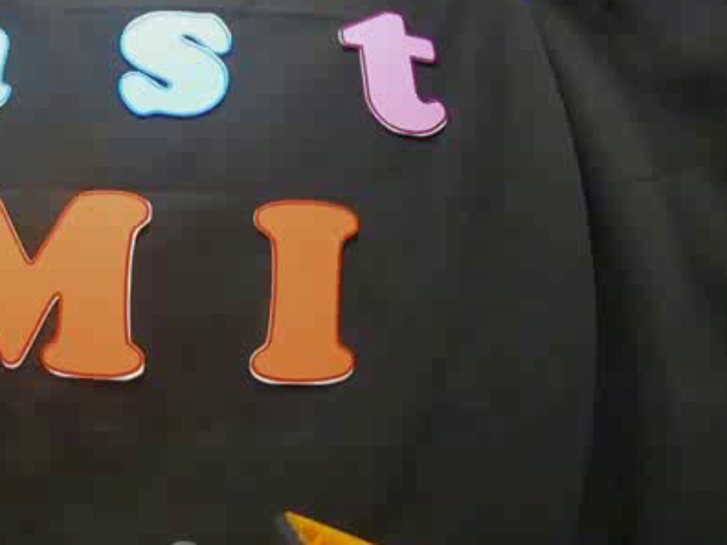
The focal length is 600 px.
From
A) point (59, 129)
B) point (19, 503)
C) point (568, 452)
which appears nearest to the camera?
point (19, 503)

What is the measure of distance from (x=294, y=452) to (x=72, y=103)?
76.0cm

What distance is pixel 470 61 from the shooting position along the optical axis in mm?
1202

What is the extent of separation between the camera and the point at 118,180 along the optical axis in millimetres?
893

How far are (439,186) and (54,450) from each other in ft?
2.69

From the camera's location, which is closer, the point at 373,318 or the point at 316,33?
the point at 373,318

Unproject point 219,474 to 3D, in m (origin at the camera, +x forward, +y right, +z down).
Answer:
(0.844, -0.199, 0.349)

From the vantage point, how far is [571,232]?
3.667 ft

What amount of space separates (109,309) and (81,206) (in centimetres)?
19.6

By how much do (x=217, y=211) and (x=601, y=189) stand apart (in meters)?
0.74

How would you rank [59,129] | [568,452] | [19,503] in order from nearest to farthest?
[19,503] → [59,129] → [568,452]

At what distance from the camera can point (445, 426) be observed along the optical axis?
0.98 meters

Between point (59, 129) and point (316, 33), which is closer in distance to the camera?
point (59, 129)

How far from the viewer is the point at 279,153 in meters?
0.99

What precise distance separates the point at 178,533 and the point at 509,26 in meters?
1.31

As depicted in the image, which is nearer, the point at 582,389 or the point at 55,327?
the point at 55,327

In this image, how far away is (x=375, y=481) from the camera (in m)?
0.92

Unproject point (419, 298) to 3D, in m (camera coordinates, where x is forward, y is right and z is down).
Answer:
(1.012, 0.096, 0.048)

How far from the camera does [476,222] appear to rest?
3.578 ft

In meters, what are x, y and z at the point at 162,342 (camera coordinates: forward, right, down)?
(0.858, -0.297, 0.121)

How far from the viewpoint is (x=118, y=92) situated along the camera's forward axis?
93.6cm

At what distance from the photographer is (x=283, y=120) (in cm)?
101.5

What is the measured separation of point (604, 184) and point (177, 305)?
84.3 centimetres
